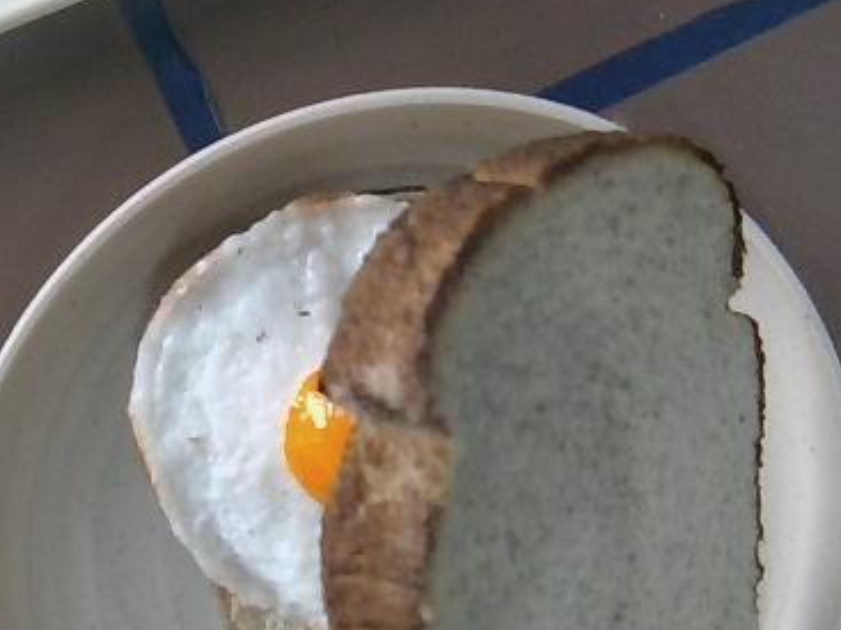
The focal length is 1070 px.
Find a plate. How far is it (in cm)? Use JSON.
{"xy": [83, 628], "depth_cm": 23.0}
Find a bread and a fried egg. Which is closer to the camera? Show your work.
Bread: pixel (541, 516), depth: about 14.8 cm
Fried egg: pixel (241, 436), depth: about 20.9 cm
Compare the depths: 14.8 < 20.9
Answer: bread
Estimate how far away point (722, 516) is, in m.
0.176
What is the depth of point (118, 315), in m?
0.211
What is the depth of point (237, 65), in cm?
22.5
